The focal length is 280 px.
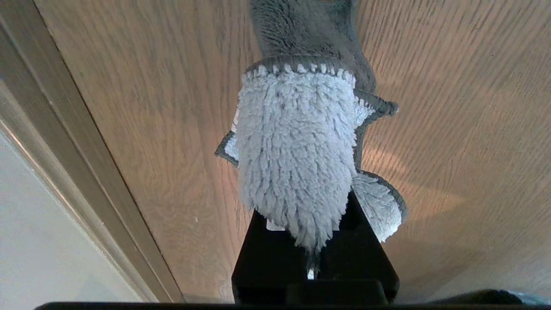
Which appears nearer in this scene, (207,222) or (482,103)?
(482,103)

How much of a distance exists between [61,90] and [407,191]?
1.179ft

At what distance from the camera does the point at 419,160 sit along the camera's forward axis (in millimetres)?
283

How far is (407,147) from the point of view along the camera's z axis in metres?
0.272

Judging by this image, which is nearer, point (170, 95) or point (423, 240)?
point (170, 95)

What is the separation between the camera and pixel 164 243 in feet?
1.601

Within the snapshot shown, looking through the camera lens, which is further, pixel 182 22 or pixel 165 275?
pixel 165 275

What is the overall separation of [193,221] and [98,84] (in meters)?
0.234

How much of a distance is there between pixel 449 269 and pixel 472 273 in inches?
1.42

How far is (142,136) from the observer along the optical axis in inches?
11.92

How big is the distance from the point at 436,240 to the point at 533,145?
0.580ft

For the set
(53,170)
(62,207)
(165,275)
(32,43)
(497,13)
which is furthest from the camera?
(165,275)

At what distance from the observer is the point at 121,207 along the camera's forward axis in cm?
37.2

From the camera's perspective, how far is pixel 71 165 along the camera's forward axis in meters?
0.276

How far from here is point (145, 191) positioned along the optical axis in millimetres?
379

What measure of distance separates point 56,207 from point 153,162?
4.03 inches

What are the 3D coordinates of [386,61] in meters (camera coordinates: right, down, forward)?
(0.085, -0.075, 0.213)

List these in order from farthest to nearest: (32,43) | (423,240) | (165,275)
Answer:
(165,275) → (423,240) → (32,43)

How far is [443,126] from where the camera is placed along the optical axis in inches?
9.83

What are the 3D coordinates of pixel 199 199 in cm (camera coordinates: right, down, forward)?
(-10.1, 5.3, 37.8)

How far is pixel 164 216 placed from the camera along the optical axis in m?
0.421

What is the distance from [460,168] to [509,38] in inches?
5.29

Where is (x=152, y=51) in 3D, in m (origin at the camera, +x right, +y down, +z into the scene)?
(-0.101, -0.089, 0.229)
